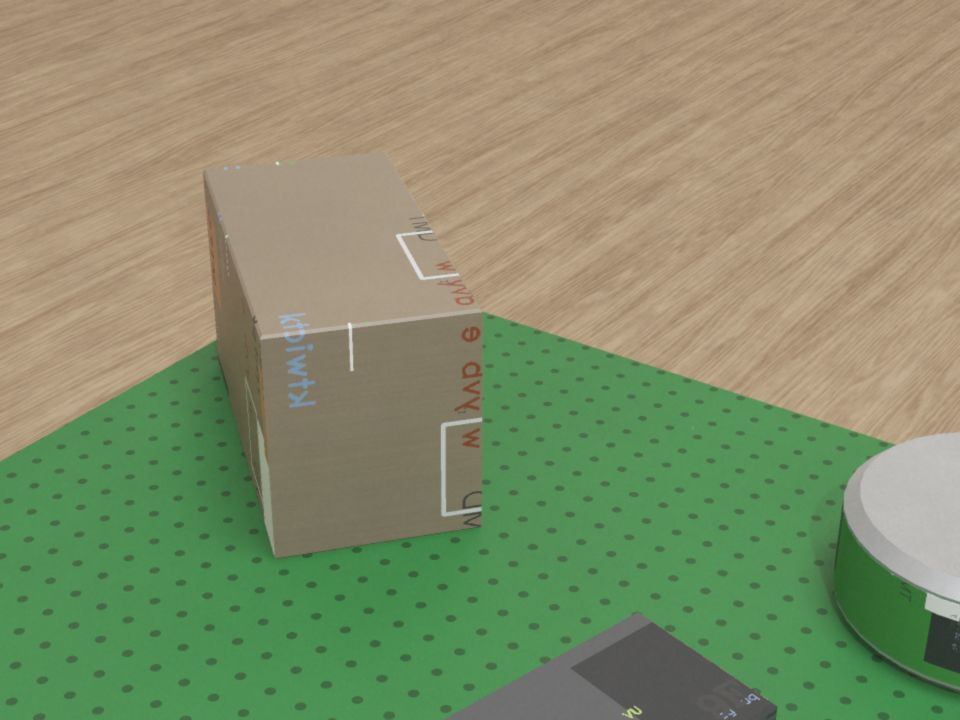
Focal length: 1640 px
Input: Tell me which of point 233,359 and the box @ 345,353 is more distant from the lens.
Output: point 233,359
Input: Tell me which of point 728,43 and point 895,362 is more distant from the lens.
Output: point 728,43
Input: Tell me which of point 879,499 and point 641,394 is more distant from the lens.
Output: point 641,394
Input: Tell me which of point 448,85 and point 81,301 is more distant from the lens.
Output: point 448,85
